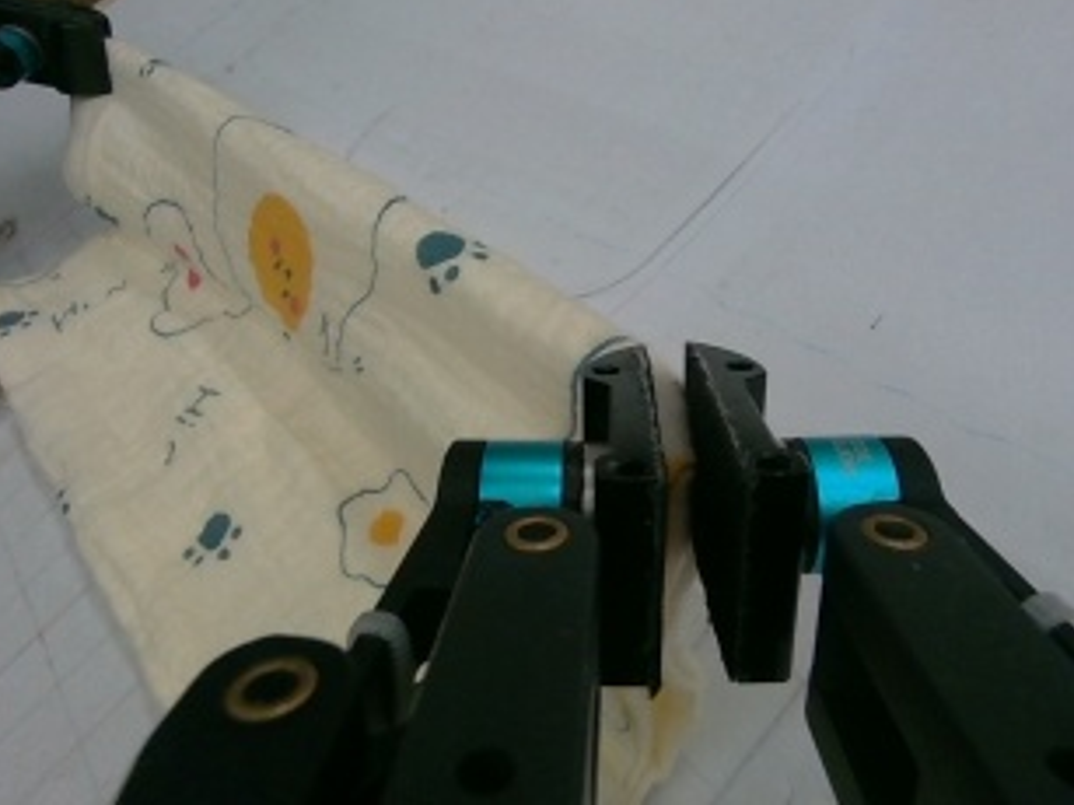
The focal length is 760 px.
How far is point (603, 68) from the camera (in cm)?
25.7
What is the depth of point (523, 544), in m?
0.068
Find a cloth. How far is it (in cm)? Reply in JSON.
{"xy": [250, 362], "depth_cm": 23.0}
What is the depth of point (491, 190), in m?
0.240
